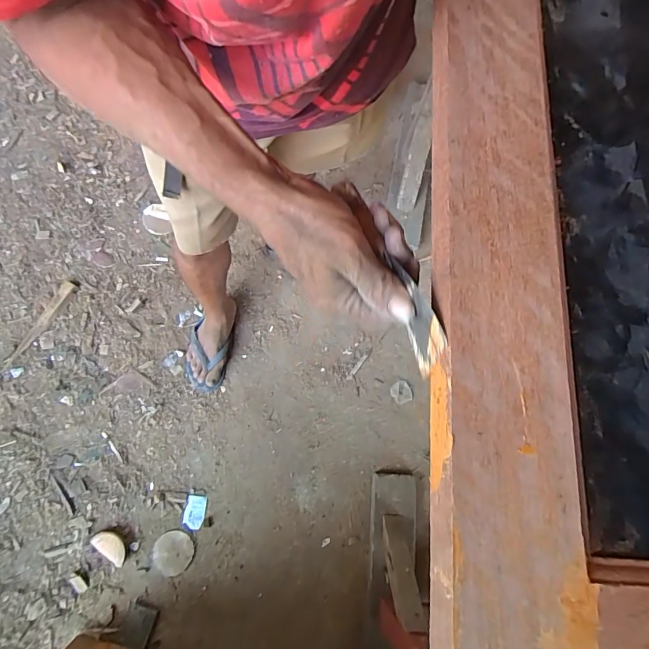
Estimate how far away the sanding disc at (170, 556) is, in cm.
97.2
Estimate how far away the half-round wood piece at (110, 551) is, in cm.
95.0
